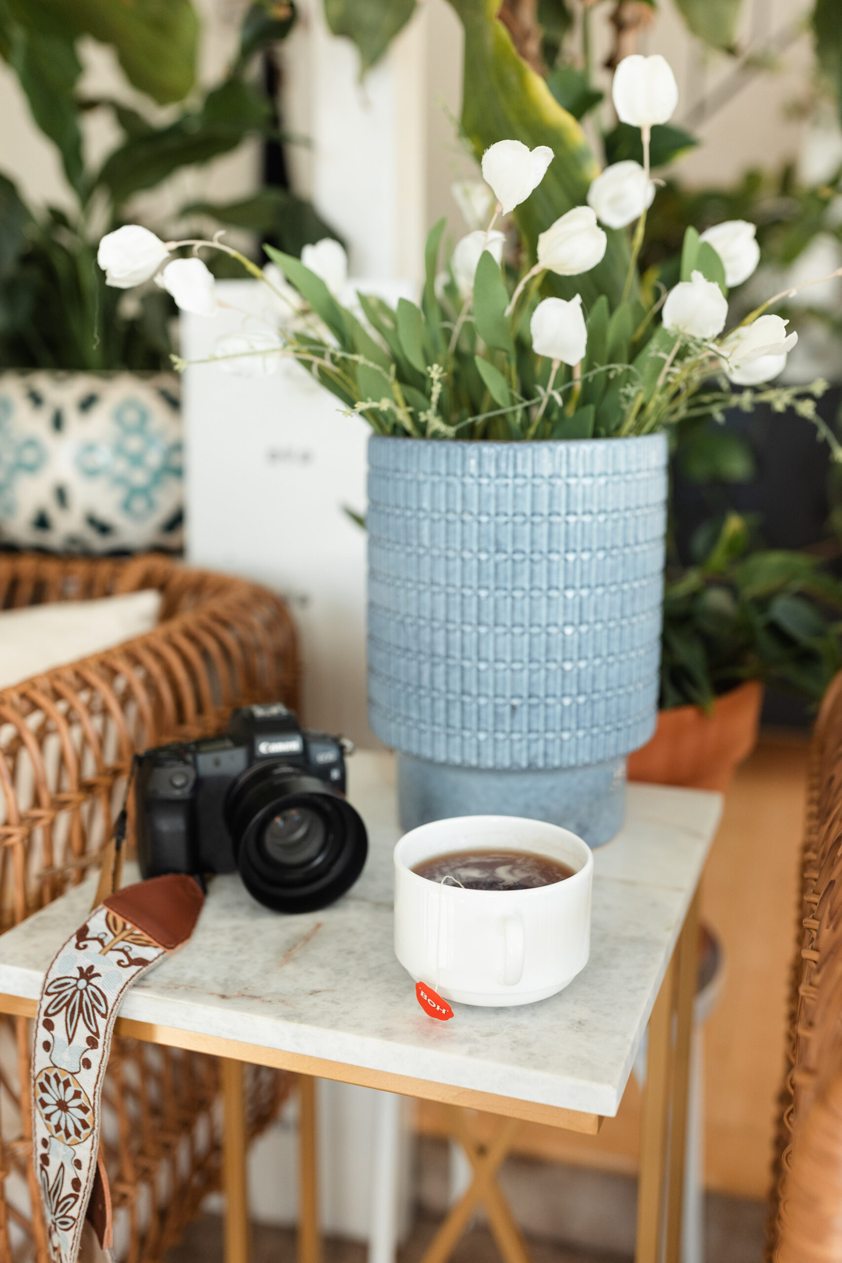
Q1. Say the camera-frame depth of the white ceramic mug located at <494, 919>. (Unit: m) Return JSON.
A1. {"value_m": 0.744}

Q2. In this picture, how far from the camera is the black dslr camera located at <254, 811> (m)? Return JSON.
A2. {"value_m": 0.844}

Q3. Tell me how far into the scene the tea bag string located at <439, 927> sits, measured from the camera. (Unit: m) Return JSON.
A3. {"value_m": 0.753}

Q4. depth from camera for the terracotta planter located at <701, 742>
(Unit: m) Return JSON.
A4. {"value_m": 1.100}

